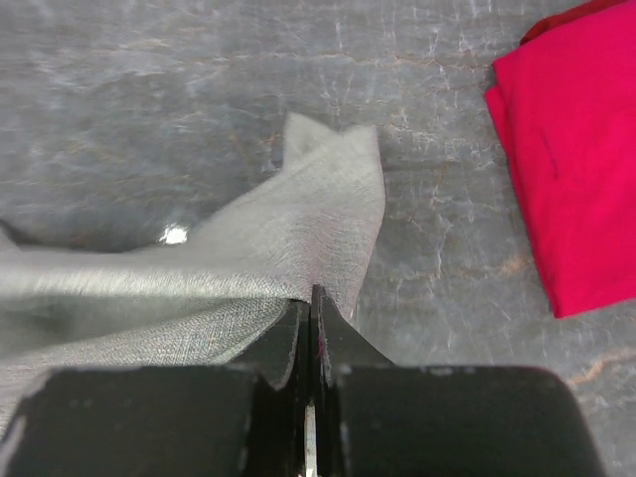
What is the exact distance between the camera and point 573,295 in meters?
0.297

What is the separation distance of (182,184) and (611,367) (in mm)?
383

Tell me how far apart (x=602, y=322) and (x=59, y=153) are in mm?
461

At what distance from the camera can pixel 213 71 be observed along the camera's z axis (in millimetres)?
304

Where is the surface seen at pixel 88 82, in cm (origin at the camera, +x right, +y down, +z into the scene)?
(-17.8, -12.3, 30.1)

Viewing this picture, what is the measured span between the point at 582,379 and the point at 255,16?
399 mm

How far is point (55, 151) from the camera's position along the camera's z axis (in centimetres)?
30.1

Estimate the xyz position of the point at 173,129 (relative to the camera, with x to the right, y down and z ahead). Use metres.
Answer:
(-0.112, -0.086, 0.304)

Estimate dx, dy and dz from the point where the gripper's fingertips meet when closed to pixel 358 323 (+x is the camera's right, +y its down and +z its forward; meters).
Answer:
(0.036, 0.047, 0.163)

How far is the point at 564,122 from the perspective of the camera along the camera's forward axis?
0.945 ft

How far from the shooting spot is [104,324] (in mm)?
262

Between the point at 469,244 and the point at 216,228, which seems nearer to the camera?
the point at 216,228

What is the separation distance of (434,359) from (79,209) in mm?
307

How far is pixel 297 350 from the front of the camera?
3.48 inches

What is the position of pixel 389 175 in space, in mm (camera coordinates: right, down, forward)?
(58, -51, 311)

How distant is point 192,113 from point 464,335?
0.282m

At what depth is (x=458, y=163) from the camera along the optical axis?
31.3 cm

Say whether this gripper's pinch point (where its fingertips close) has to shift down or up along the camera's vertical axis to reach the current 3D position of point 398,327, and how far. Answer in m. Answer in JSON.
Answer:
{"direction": "down", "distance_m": 0.050}

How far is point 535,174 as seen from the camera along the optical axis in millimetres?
295

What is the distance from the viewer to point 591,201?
292 mm

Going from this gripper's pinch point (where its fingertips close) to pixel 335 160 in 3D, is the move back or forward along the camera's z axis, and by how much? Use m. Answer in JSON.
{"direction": "forward", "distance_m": 0.145}

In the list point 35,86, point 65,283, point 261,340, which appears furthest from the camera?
point 35,86

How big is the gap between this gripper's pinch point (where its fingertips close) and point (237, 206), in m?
0.173

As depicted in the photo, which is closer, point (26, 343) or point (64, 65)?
point (26, 343)

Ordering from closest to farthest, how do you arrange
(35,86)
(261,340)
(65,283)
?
(261,340) → (65,283) → (35,86)

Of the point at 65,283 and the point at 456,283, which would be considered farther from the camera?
the point at 456,283

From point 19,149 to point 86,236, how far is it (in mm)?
85
